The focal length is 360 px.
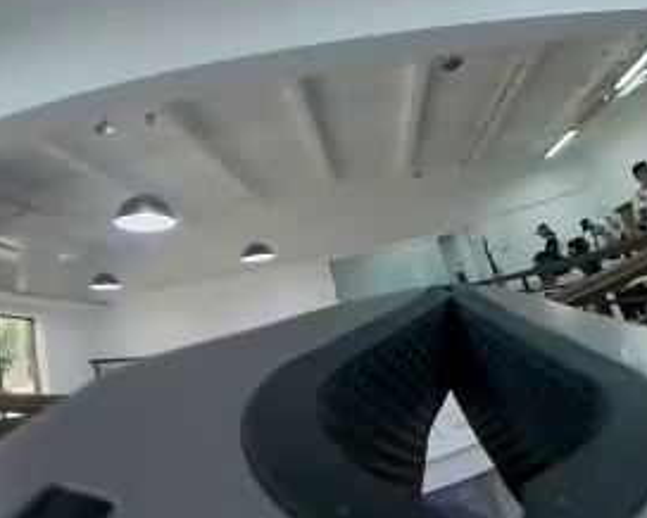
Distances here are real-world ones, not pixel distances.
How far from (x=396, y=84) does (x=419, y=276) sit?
3.032 meters

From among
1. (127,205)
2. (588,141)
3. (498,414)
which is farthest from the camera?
(588,141)

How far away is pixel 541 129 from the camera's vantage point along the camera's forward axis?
4.420 m

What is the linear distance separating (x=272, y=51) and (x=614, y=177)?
5.056m

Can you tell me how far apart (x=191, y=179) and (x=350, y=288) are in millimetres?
2683

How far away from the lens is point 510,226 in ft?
16.379

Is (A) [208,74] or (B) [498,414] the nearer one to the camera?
(B) [498,414]

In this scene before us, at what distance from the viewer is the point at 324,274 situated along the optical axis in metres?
5.494

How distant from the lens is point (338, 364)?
0.268 feet

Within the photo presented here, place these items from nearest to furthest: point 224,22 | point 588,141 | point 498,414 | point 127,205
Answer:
1. point 498,414
2. point 224,22
3. point 127,205
4. point 588,141

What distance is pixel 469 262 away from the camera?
5.349 meters

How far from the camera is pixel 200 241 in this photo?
18.255ft

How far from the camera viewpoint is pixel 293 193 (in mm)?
5684

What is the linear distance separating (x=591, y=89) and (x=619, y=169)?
4.276 feet

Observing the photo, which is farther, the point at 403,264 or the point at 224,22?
the point at 403,264

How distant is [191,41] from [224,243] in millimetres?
4351

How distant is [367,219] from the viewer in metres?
5.556

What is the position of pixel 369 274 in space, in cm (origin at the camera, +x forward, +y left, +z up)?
(567.3, -68.2, -24.3)

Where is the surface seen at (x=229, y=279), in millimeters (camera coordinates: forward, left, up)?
(5551, 1324, -309)

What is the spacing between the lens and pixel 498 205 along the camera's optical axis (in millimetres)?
5183

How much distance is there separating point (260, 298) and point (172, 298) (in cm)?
127.4

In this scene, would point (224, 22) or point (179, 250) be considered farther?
point (179, 250)

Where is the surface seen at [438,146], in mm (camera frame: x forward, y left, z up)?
(4976, -1655, 1611)
